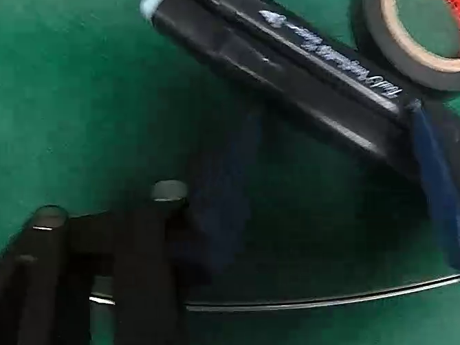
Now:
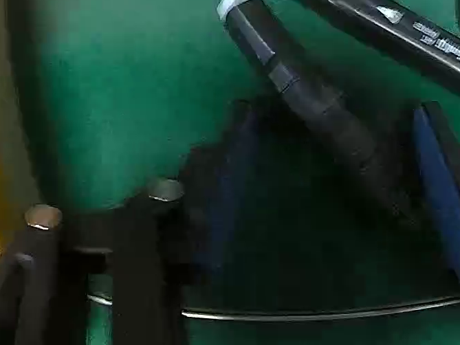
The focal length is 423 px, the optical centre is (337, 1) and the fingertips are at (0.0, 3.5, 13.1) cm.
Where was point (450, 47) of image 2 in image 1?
[332, 53]
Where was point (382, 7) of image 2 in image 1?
[265, 10]
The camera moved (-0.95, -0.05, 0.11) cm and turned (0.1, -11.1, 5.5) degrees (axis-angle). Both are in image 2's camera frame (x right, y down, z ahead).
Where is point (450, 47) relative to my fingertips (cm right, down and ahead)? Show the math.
Same point in image 1: (332, 53)
Lens distortion: too large to triangulate
Depth by eye ≈ 12.9 cm
Right of the camera = (x - centre x) * depth / focal length = (450 - 337) * 12.9 / 423 = 3.4 cm
Down from the camera = (y - centre y) * depth / focal length = (47 - 1) * 12.9 / 423 = 1.4 cm
Offset = (right, down, depth) - fingertips = (3.4, 1.4, 12.9) - (0.0, 3.5, 13.1) = (3.4, -2.1, -0.2) cm
Between the fingers? no
